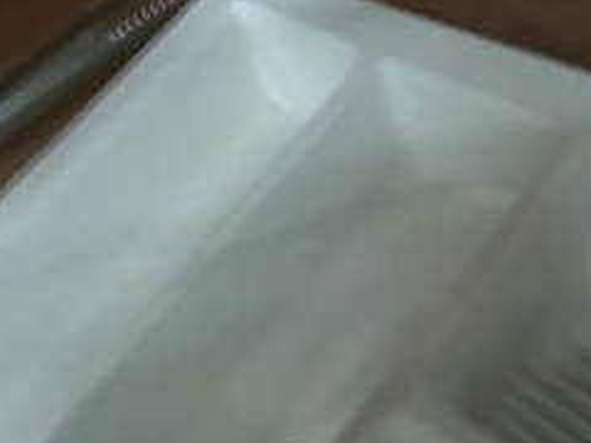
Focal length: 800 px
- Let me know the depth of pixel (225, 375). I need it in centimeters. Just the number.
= 28.2
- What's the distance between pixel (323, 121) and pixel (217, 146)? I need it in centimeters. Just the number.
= 7.6
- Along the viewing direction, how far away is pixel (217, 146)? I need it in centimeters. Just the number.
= 34.8
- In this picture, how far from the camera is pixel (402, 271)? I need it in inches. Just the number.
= 11.4
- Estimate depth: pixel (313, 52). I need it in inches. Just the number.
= 12.5
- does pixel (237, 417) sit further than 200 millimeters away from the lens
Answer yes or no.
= Yes.
